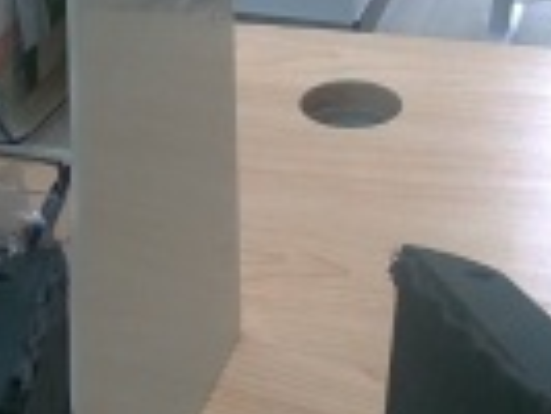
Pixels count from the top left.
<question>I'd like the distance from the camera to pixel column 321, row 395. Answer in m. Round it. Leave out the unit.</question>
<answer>0.30</answer>
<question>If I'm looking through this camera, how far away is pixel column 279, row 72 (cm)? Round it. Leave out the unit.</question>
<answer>49</answer>
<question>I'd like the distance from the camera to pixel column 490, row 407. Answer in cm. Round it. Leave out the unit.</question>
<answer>8</answer>
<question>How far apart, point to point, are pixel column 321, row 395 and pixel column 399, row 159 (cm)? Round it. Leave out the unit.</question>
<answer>15</answer>
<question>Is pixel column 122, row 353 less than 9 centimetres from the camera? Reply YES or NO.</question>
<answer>NO</answer>
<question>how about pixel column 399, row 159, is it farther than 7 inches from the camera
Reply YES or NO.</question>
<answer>YES</answer>
